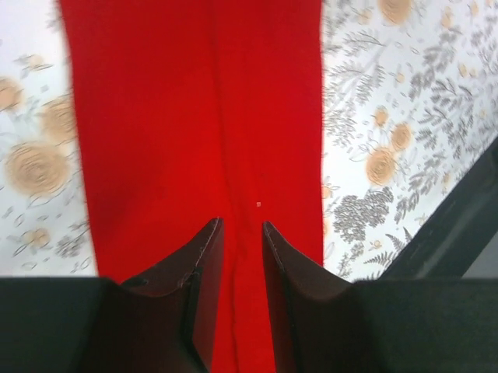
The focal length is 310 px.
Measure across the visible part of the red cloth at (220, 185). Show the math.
Actual span ≈ 21.4 cm
Endpoints: (86, 186), (320, 185)
Span in pixels = sqrt((320 - 86)^2 + (186 - 185)^2) = 234 px
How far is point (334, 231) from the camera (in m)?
0.331
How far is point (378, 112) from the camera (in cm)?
32.6
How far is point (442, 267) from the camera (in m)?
0.408
